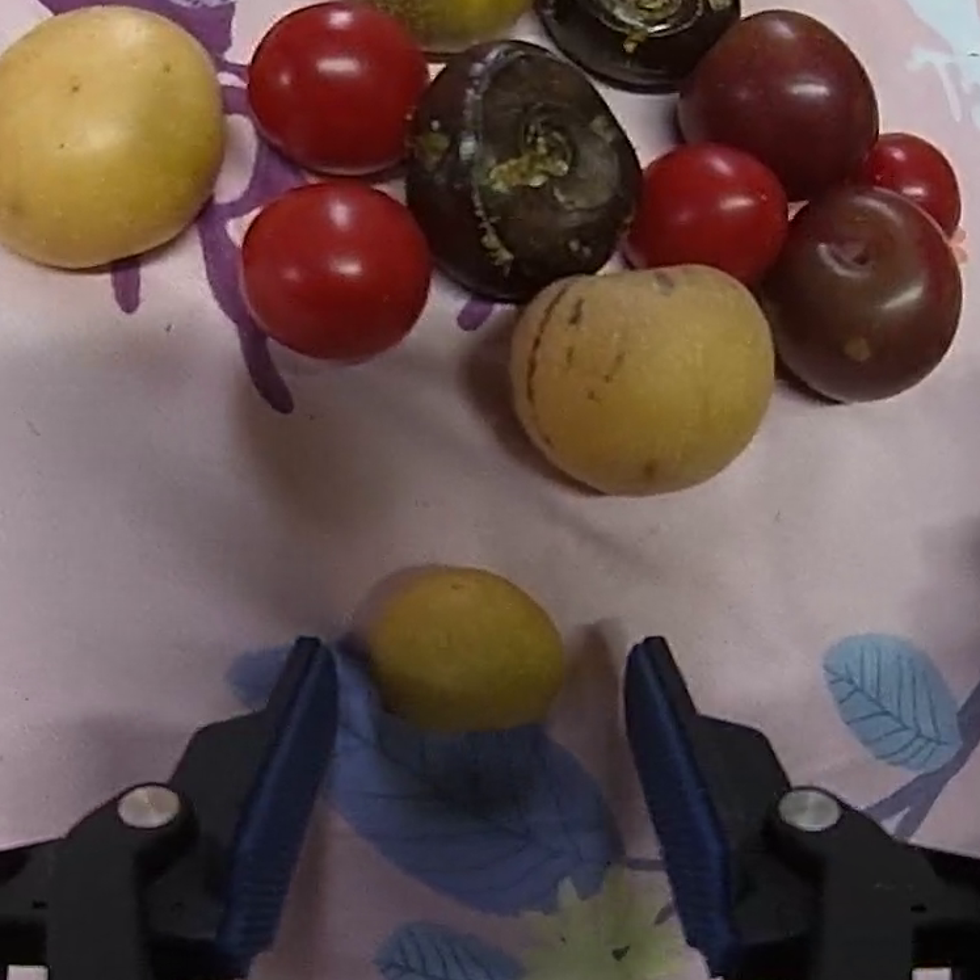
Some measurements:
The small yellow fruit near (463, 646): how wide? Give it in cm.
I'd put it at 3.0 centimeters.

Distance of the small yellow fruit near (463, 646) from the lens? Give it in cm.
The depth is 10.9 centimeters.

